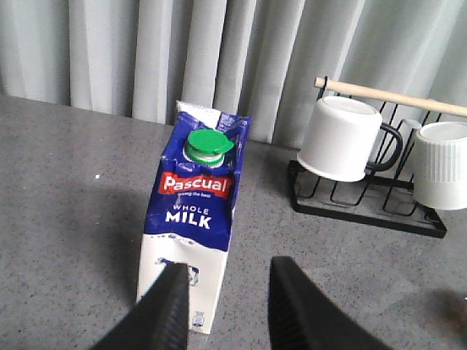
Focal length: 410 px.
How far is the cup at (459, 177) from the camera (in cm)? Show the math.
Real size ≈ 11.4 cm
Edge pixels: (459, 123), (459, 208)
Size in pixels = 208 - 123 = 85 px
Distance from the camera = focal length · real size / size in pixels = 410 · 11.4 / 85 = 55.0 cm
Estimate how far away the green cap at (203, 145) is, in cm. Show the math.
Real size ≈ 3.1 cm
Edge pixels: (187, 140), (225, 152)
Size in pixels = √((225 - 187)² + (152 - 140)²) = 40 px
Distance from the camera = focal length · real size / size in pixels = 410 · 3.1 / 40 = 31.8 cm
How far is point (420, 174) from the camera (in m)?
0.571
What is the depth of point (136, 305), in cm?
8.7
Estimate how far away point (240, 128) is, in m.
0.333
